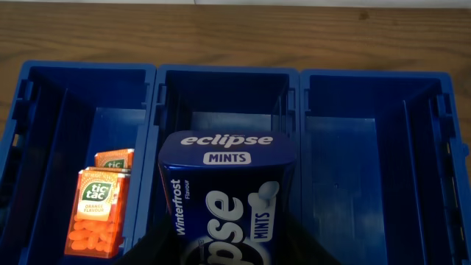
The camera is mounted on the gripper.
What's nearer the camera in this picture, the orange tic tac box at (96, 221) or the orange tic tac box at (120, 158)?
orange tic tac box at (96, 221)
